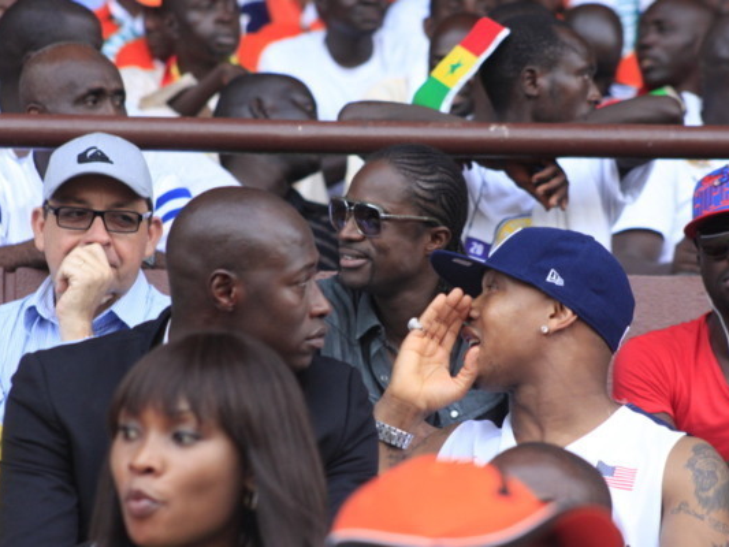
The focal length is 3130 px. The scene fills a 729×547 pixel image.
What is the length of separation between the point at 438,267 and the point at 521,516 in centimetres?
466

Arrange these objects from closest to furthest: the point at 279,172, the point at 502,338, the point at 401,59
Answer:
the point at 502,338
the point at 279,172
the point at 401,59

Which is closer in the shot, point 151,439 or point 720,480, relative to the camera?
point 151,439

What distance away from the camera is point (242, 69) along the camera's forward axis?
14.5 m

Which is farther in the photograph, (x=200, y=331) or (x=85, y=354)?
(x=85, y=354)

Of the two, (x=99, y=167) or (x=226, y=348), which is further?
(x=99, y=167)

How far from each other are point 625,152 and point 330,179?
388cm

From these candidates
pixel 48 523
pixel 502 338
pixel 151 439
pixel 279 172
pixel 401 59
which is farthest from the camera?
pixel 401 59

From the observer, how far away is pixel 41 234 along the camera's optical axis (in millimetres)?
9242

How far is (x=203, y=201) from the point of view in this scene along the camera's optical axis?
7.68 m

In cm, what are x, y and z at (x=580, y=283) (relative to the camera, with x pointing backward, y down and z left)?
(-825, 3, -57)

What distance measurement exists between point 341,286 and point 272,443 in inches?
151

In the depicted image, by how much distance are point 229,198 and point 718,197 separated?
2.23m

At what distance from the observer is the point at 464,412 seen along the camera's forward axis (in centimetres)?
908

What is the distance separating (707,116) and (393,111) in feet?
7.68

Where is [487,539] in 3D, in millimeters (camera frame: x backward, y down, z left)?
(-3942, 335, -155)

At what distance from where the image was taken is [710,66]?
512 inches

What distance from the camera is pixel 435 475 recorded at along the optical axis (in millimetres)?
4102

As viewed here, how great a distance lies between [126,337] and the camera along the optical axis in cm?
765

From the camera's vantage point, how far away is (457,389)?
8.38m

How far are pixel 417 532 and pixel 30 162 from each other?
23.5ft

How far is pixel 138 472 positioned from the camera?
5.67 metres

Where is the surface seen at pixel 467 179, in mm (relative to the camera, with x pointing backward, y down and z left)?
(-11414, -342, -374)
